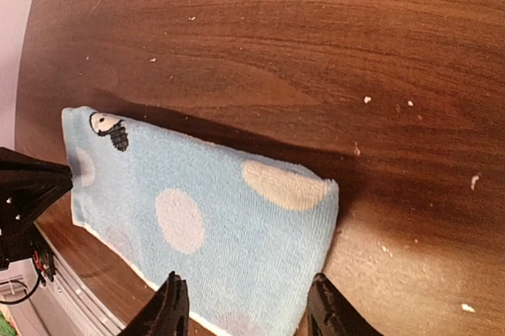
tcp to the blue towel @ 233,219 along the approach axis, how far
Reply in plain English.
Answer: Only counting the approach direction, the blue towel @ 233,219 is forward of the fingertip plane by 6.0 centimetres.
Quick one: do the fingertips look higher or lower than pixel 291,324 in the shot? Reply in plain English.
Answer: In the shot, the fingertips appear higher than pixel 291,324.
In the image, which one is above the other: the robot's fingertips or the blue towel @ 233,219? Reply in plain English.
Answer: In the image, the blue towel @ 233,219 is above the robot's fingertips.
